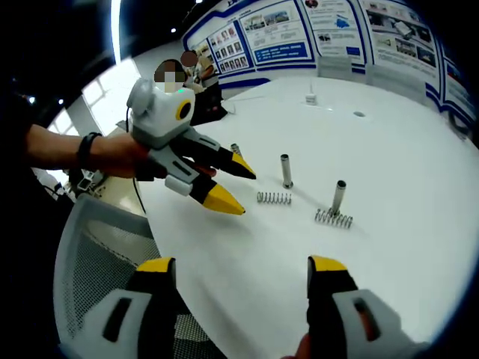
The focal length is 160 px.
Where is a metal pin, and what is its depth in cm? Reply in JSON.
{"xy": [341, 185], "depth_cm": 14.8}
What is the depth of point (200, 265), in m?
0.191
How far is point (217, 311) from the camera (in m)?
0.140
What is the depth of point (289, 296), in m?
0.135
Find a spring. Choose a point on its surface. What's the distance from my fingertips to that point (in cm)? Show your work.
Where the fingertips would meet: at (247, 257), depth ≈ 12.5 cm
Spring: at (265, 197), depth ≈ 24.2 cm
Forward = object depth - fingertip depth = 24.2 - 12.5 = 11.7 cm
Right of the fingertips ≈ 3.2 cm
Down from the fingertips ≈ -4.2 cm
Straight-line distance = sqrt(forward^2 + right^2 + down^2) = sqrt(11.7^2 + 3.2^2 + (-4.2)^2) = 12.8 cm
